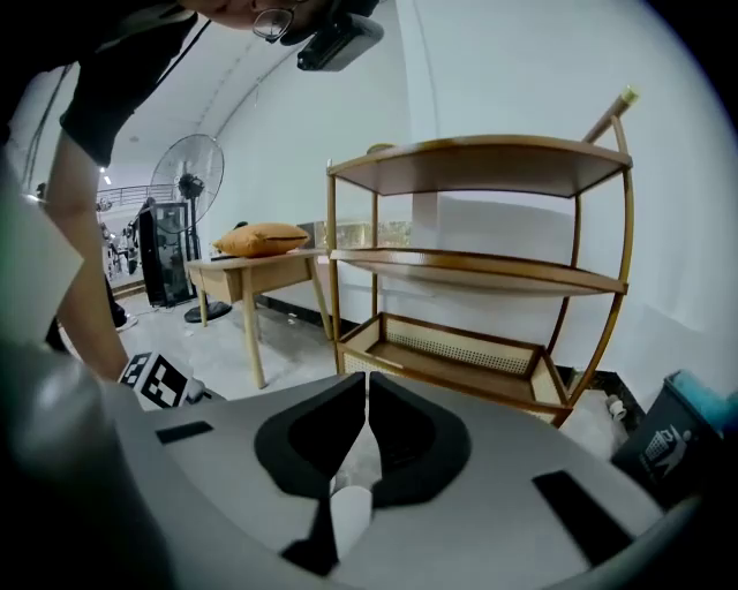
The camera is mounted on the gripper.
How much distance separates the camera from the spot at column 211, row 236?
2.203 m.
how about the spot at column 452, row 138, is it farther than 0.14 m from the camera
Answer yes or no.
Yes.
Distance between the spot at column 211, row 236 and the wooden shelf rack located at column 486, row 265 please
3.480 m.
